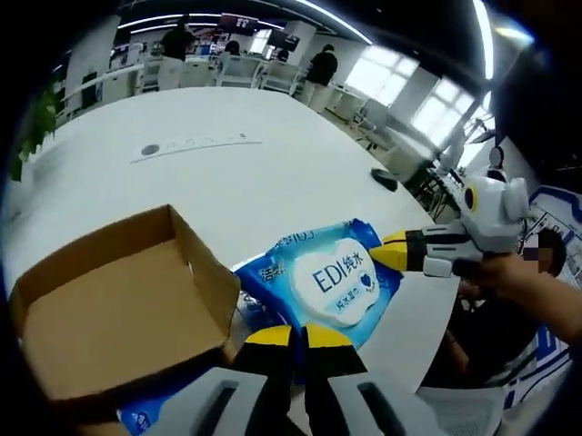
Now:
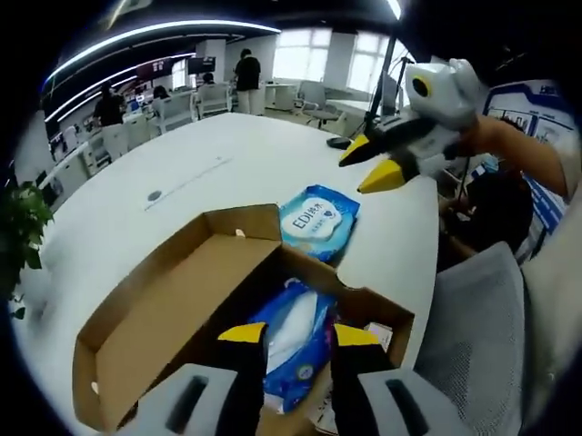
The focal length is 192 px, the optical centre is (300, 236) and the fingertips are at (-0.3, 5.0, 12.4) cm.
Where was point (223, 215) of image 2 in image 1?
[181, 229]
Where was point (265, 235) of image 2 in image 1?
[212, 307]
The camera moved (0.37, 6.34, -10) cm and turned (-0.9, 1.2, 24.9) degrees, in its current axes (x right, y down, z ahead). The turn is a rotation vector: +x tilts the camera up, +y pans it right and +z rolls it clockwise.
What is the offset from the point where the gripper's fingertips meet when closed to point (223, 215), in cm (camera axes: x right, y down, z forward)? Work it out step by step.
Same point in image 1: (181, 229)
Lens distortion: too large to triangulate
Depth by eye: about 24.4 cm
Right of the camera: about -10.4 cm
Down from the camera: about -2.9 cm
Offset = (right, down, depth) - fingertips = (-10.4, -2.9, 24.4) - (-0.3, 5.0, 12.4) = (-10.1, -7.9, 12.0) cm
Would the fingertips close on that exact spot? no
